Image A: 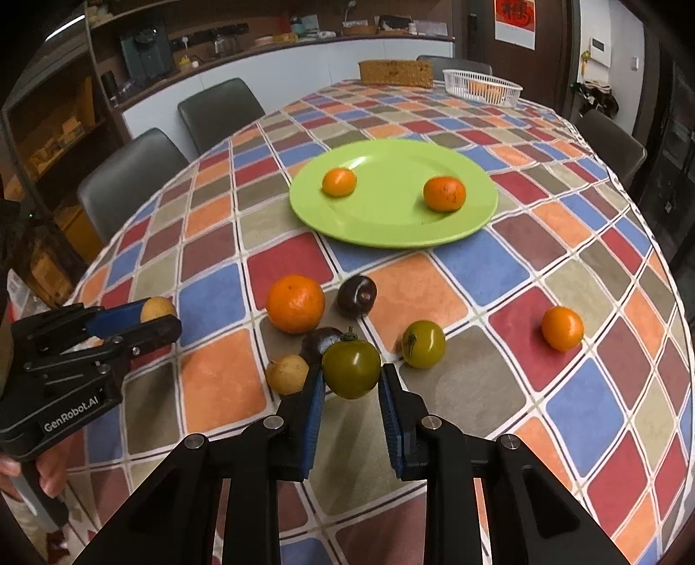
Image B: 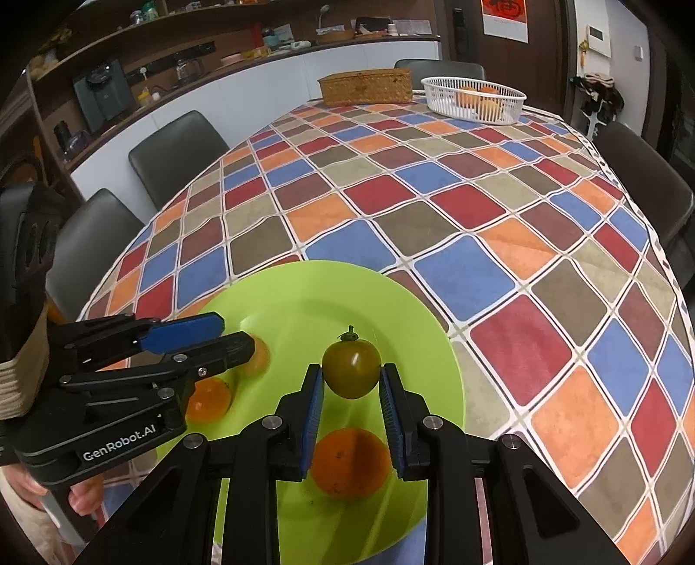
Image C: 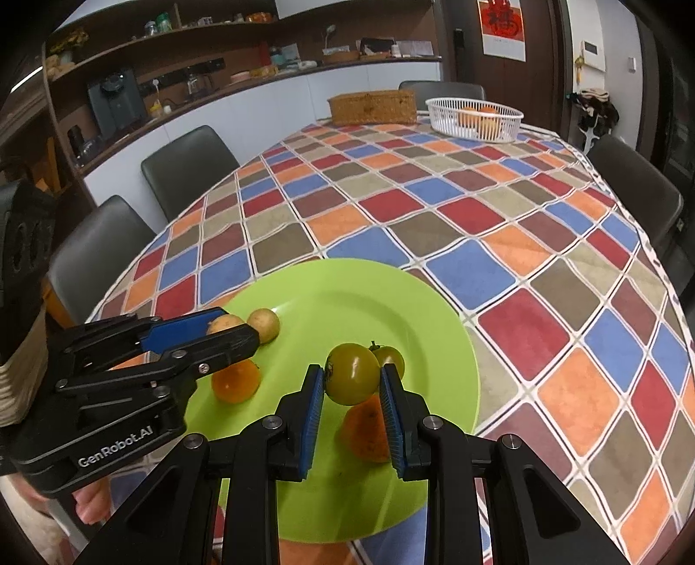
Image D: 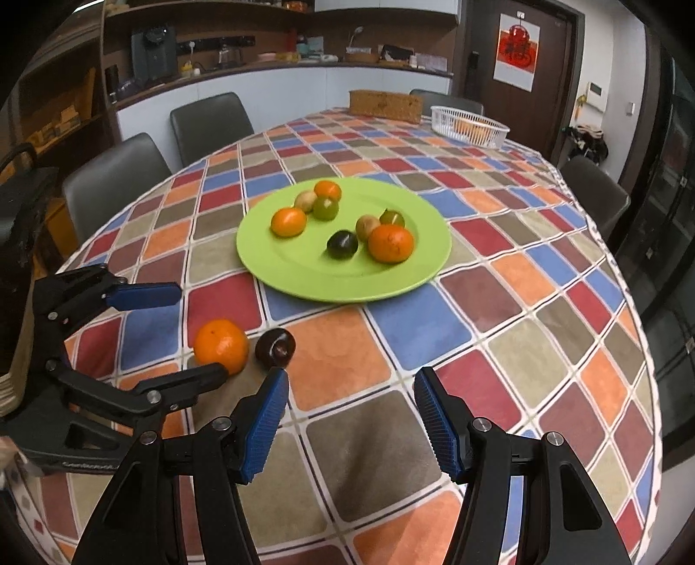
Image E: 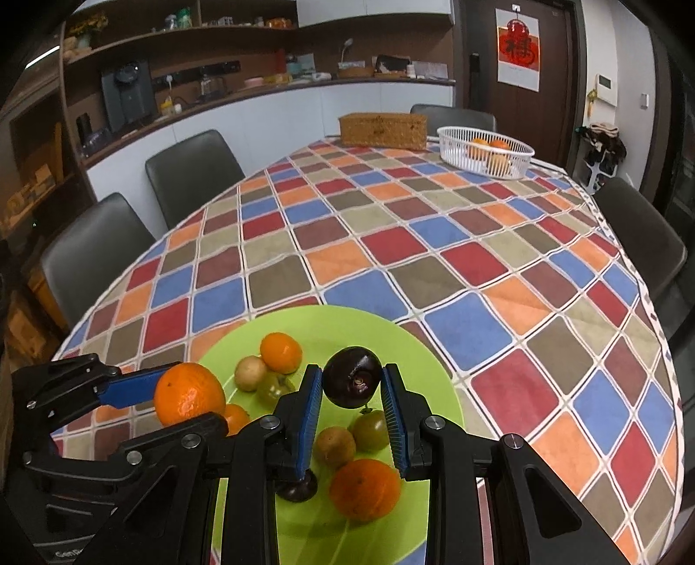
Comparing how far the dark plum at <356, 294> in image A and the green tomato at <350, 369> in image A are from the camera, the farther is the dark plum.
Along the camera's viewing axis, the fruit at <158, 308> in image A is 13.7 cm out.
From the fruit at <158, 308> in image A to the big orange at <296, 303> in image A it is 9.1 cm.
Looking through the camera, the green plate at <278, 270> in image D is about 22.1 cm away.
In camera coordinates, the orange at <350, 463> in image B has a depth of 11.0 cm.
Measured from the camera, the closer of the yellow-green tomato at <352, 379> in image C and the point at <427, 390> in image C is the yellow-green tomato at <352, 379> in image C.
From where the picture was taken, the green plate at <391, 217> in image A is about 24.1 cm away.
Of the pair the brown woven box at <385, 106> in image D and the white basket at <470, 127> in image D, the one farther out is the brown woven box.
